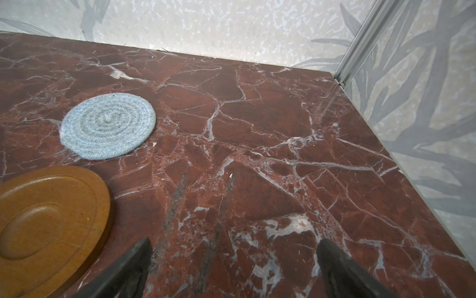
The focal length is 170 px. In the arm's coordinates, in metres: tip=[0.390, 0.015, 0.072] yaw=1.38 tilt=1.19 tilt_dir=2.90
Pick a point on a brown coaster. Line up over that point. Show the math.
Brown coaster: at (55, 202)
Going straight down, the gripper lands at: (221, 266)
Error right in the image ≈ -0.150 m
Error up in the image ≈ 0.043 m
Image right, in the arm's axes = (cos(yaw), sin(yaw)) = (cos(1.38), sin(1.38)) = (0.190, 0.982)
Image up, in the arm's axes = (-sin(yaw), cos(yaw)) = (-0.982, 0.190)
Move = error right × image right + error up × image up = -0.150 × (0.190, 0.982) + 0.043 × (-0.982, 0.190) = (-0.071, -0.139) m
Target = tip + move = (0.390, 0.015) + (-0.071, -0.139) = (0.319, -0.124) m
Length of the move = √((-0.071)² + (-0.139)²) = 0.156 m
Lined up already (within 0.02 m)? 0.156 ≥ 0.02, so no
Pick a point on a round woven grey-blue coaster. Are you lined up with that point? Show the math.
Round woven grey-blue coaster: at (109, 123)
Going straight down, the gripper lands at: (221, 266)
Error right in the image ≈ -0.146 m
Error up in the image ≈ 0.141 m
Image right, in the arm's axes = (cos(yaw), sin(yaw)) = (cos(1.38), sin(1.38)) = (0.190, 0.982)
Image up, in the arm's axes = (-sin(yaw), cos(yaw)) = (-0.982, 0.190)
Move = error right × image right + error up × image up = -0.146 × (0.190, 0.982) + 0.141 × (-0.982, 0.190) = (-0.166, -0.117) m
Target = tip + move = (0.390, 0.015) + (-0.166, -0.117) = (0.224, -0.102) m
Length of the move = √((-0.166)² + (-0.117)²) = 0.203 m
Lined up (within 0.02 m)? 0.203 ≥ 0.02, so no
